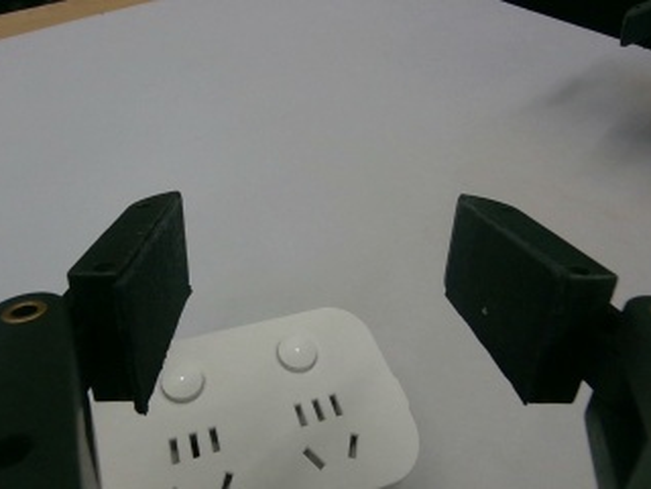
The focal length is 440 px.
Pick the nearer of pixel (x=269, y=168) and pixel (x=283, y=416). Use a full sentence.
=> Pixel (x=269, y=168) and pixel (x=283, y=416) differ in depth, and the closer of them is pixel (x=283, y=416).
Estimate depth: pixel (x=267, y=82). Use a full sentence.
=> Relative to the camera, pixel (x=267, y=82) sits at a depth of 15 inches.
Please estimate how far pixel (x=267, y=82) lies from pixel (x=452, y=196). Use a full sentence.
=> The actual distance between pixel (x=267, y=82) and pixel (x=452, y=196) is close to 7 inches.
How much greater is the camera distance to pixel (x=503, y=168) than to pixel (x=568, y=465)? Use a full sentence.
=> Pixel (x=503, y=168) sits deeper in the scene than pixel (x=568, y=465), by 6 inches.
How far away does pixel (x=452, y=196) sit from the point where this was shot? Use a full sentence.
=> Pixel (x=452, y=196) sits 11 inches from the camera.
Guess how far pixel (x=96, y=64) is from the lens. Use a full sentence.
=> The depth of pixel (x=96, y=64) is 14 inches.
Give the 3D distance separating pixel (x=96, y=64) and pixel (x=503, y=168). Use a full sentence.
=> The vector from pixel (x=96, y=64) to pixel (x=503, y=168) has a length of 13 inches.
